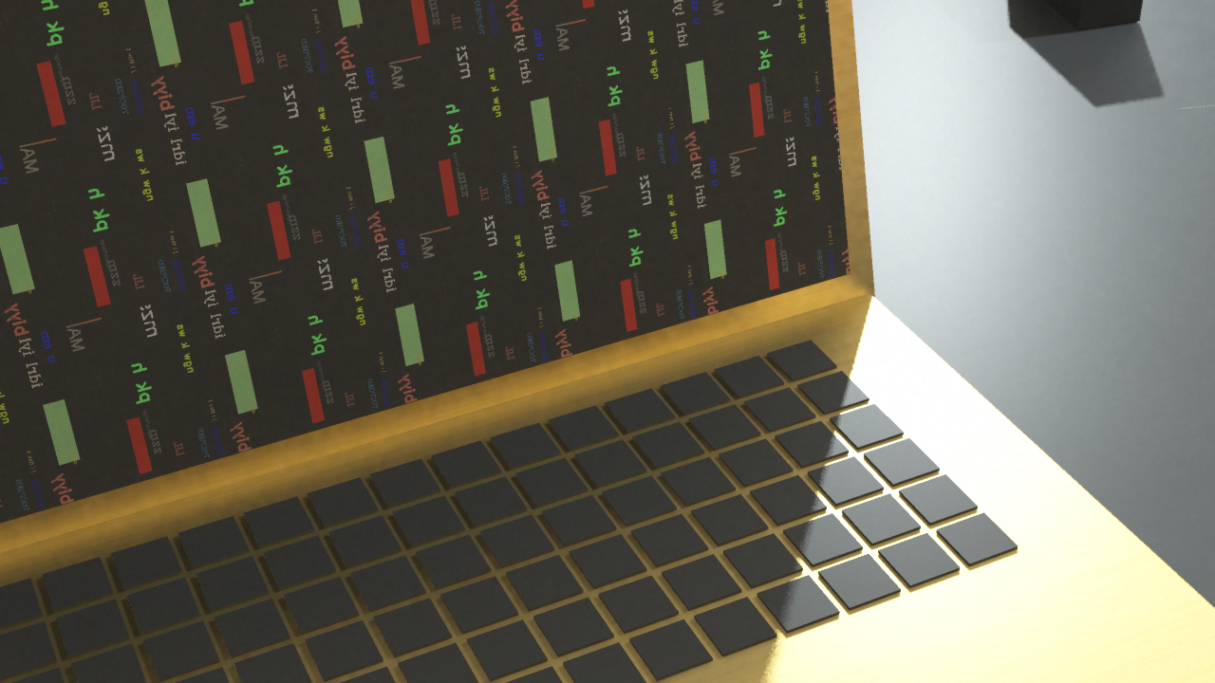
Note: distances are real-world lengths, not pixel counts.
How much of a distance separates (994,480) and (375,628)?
182mm

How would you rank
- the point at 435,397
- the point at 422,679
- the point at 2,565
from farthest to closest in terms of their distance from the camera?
1. the point at 435,397
2. the point at 2,565
3. the point at 422,679

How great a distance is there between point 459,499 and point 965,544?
0.468ft

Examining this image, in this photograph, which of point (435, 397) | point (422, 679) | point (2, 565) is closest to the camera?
point (422, 679)

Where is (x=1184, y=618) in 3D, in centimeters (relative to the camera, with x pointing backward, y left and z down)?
(-47.5, -15.1, 7.2)

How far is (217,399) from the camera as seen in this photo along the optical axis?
1.704ft

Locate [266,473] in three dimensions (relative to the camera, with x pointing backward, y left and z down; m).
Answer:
(-0.533, 0.100, 0.039)

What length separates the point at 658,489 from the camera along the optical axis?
521 millimetres

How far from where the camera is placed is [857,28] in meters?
0.80

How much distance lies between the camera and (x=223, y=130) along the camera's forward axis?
49.7 cm

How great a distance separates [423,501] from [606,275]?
9.3 centimetres

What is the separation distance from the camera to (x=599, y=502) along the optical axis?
51.9 cm

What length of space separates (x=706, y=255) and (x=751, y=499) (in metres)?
0.09

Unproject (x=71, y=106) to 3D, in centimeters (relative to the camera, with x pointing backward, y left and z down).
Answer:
(-47.8, 14.1, -6.2)

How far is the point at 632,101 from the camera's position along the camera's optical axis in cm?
54.6

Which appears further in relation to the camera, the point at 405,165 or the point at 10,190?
the point at 405,165

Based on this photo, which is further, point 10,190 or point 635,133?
point 635,133

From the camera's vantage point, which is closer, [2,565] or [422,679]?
[422,679]

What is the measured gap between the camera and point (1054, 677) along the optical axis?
459 mm

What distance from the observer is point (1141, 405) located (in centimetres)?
57.0

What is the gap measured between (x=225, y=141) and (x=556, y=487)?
135 millimetres

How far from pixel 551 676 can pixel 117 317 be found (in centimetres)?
15.7

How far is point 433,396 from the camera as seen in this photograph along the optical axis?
548 millimetres
